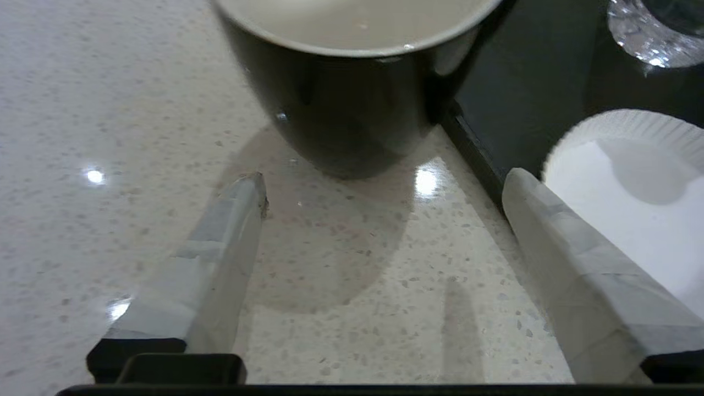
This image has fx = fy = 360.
Operator: Find the depth of the spot at pixel <528, 107>. Roughly is fine.
Robot: Roughly 20cm.
Operator: Tell me the distance between the camera and the mug at pixel <346, 109>. Roughly is fine.
Robot: Approximately 11cm.
Operator: What's the depth to the spot at pixel <458, 309>? Roughly is fine.
Robot: 16cm or so.
Operator: Estimate the distance from the camera to the spot at pixel <651, 236>. Roughly is fine.
Robot: It's roughly 16cm from the lens.
Operator: How much distance separates the camera from the spot at pixel <441, 333>? Roughly is fine.
Robot: Depth: 16cm.
Operator: Depth estimate for the spot at pixel <618, 346>, please. Roughly is fine.
Robot: 8cm, roughly.
Operator: Give the 3D distance separating the mug at pixel <346, 109> and the spot at pixel <20, 133>. Roughly is fine.
Robot: Just about 22cm.
